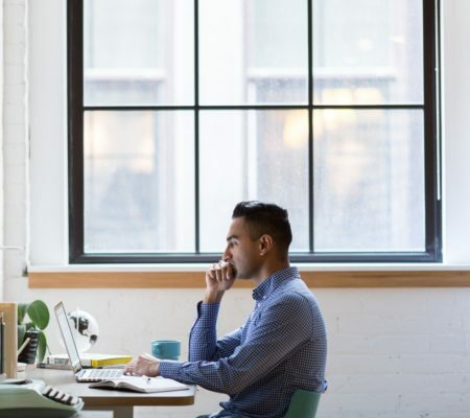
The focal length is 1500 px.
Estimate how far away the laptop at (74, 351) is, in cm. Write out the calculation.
Edge pixels: (54, 307), (117, 378)
Physical size ≈ 31.7 cm
Size in the image = √((117 - 54)² + (378 - 307)²) = 95 px
Distance from the camera = focal length × physical size / size in the image = 1500 × 31.7 / 95 = 500.5 cm
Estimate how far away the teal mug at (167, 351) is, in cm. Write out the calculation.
Edge pixels: (150, 350), (181, 350)
Physical size ≈ 10.6 cm
Size in the image = 181 - 150 = 31 px
Distance from the camera = focal length × physical size / size in the image = 1500 × 10.6 / 31 = 512.9 cm
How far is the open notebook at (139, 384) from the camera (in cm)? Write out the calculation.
Edge pixels: (89, 384), (189, 386)
Physical size ≈ 30.0 cm
Size in the image = √((189 - 89)² + (386 - 384)²) = 100 px
Distance from the camera = focal length × physical size / size in the image = 1500 × 30.0 / 100 = 450.0 cm
